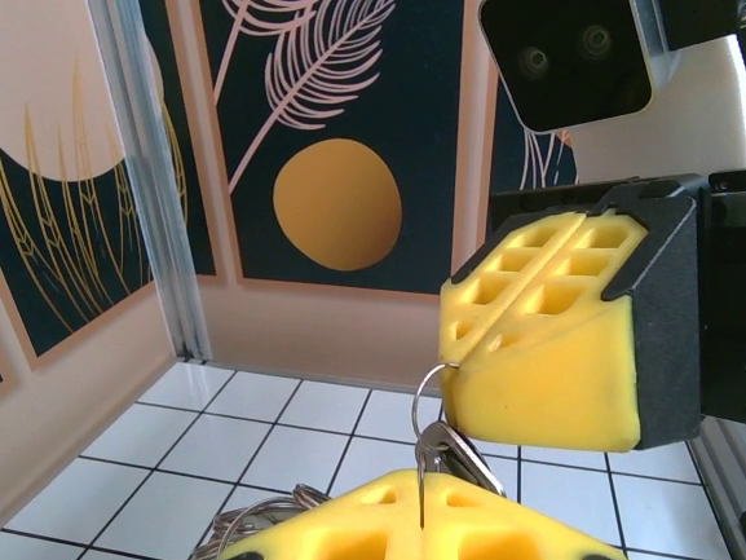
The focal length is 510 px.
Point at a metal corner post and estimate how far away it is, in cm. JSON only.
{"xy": [179, 307], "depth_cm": 77.6}
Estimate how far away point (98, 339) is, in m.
0.647
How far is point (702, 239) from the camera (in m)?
0.134
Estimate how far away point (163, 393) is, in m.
0.688
